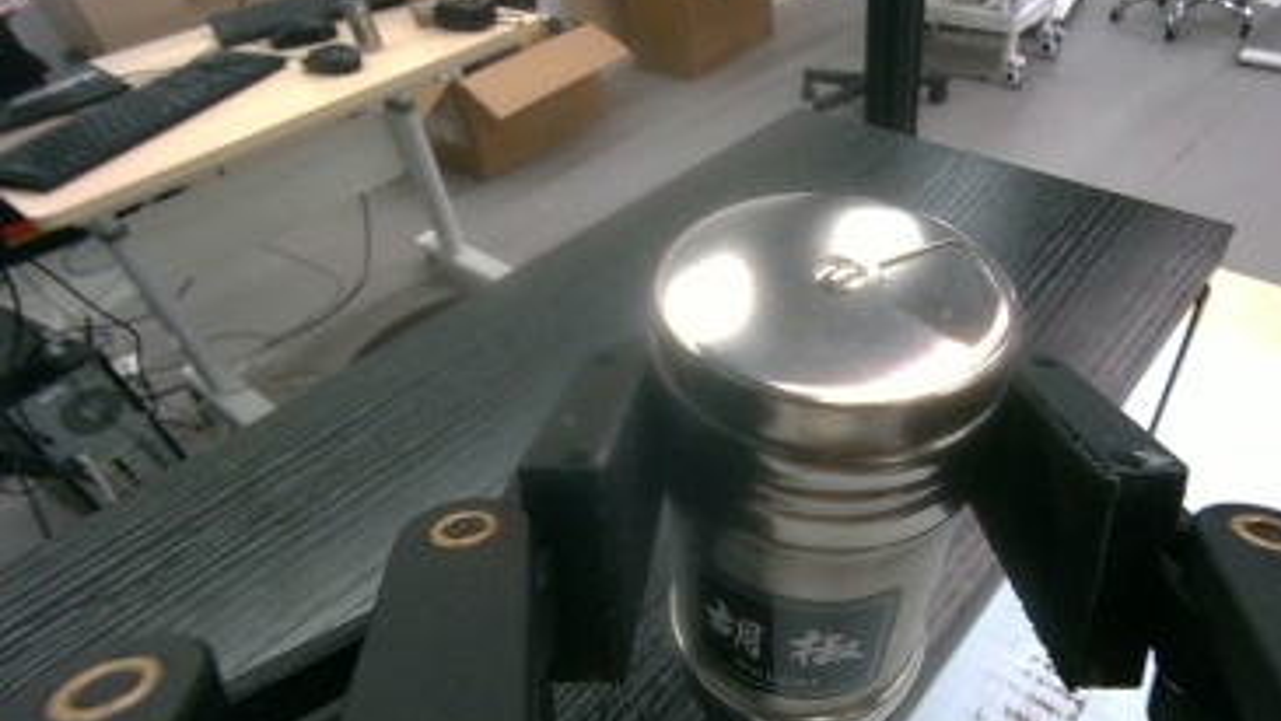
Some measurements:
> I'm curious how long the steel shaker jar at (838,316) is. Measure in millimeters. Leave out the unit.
69
